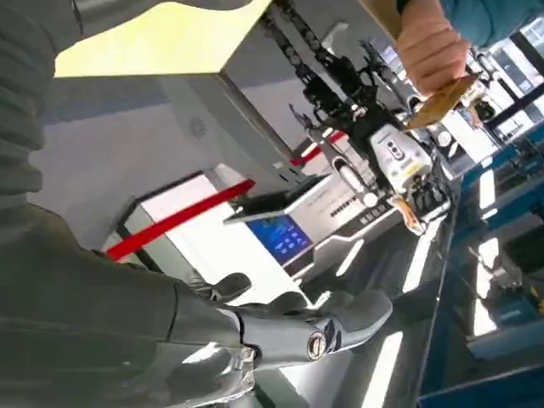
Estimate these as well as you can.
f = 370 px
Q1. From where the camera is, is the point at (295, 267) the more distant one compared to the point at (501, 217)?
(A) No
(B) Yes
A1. B

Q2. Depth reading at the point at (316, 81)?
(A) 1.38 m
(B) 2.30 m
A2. B

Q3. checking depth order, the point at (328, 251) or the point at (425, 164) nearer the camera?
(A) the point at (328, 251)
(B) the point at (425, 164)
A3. B

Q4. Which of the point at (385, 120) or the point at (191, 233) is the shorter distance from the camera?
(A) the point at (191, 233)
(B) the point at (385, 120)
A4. B

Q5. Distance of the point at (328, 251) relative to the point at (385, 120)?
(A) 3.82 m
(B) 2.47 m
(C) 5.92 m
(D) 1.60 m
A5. C

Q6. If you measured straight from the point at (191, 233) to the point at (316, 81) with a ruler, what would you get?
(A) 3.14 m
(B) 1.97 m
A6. B

